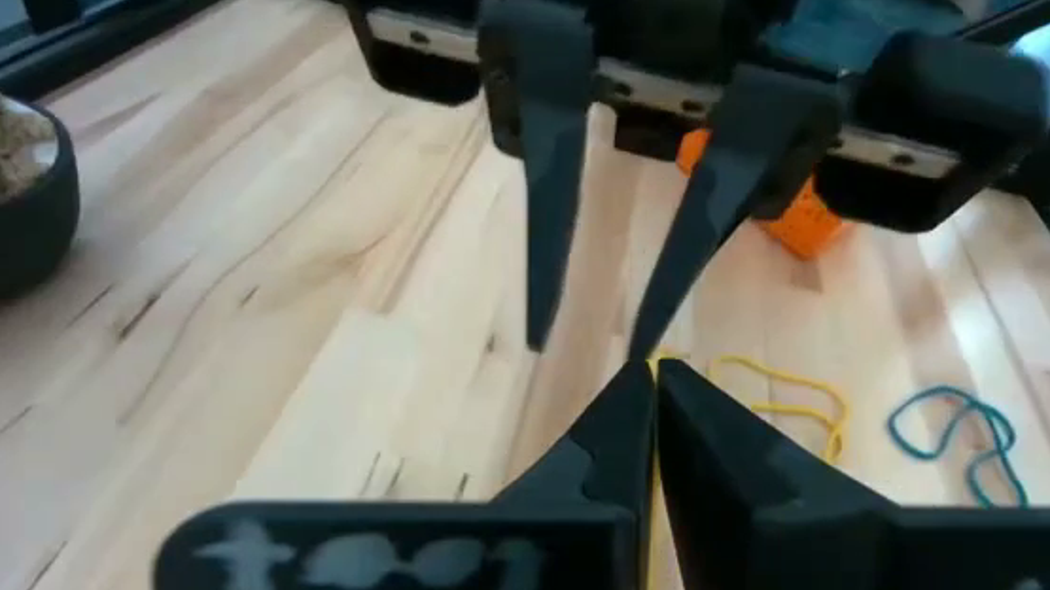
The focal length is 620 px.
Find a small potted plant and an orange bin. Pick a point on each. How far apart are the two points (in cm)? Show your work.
Small potted plant: pixel (35, 150), depth ~ 25.0 cm
Orange bin: pixel (808, 227), depth ~ 40.9 cm
Offset across the image ~ 37.1 cm
Depth offset = 40.9 - 25.0 = 15.9 cm
Straight-line distance = sqrt(offset across the image**2 + depth offset**2) = sqrt(37.1**2 + 15.9**2) = 40.4 cm
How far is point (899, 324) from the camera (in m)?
0.391
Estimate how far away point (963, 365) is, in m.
0.376
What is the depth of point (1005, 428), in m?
0.346
